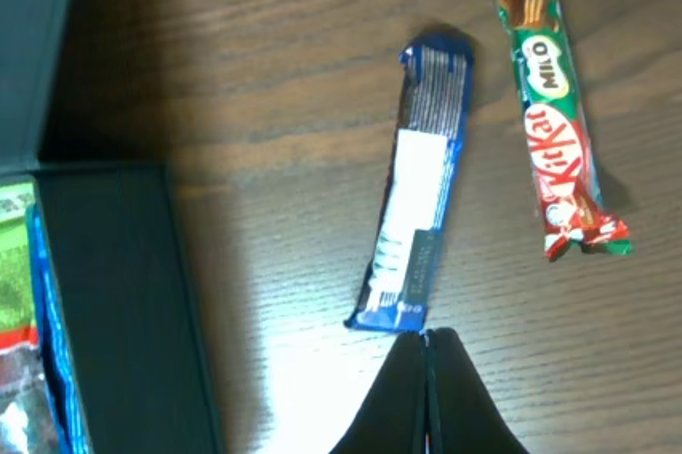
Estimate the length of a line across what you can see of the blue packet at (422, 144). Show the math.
Real size ~ 14.1 cm
Opposite edges: (385, 329), (445, 31)
Apparent size = sqrt((445 - 385)**2 + (329 - 31)**2) = 304 px
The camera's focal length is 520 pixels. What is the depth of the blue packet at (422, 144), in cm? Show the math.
Distance = focal length * real size / apparent size = 520 * 14.1 / 304 = 24.1 cm
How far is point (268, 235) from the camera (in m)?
0.261
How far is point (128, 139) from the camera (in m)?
0.263
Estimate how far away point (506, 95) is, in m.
0.246
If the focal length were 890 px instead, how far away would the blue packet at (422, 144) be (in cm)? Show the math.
Distance = focal length * real size / apparent size = 890 * 14.1 / 304 = 41.3 cm
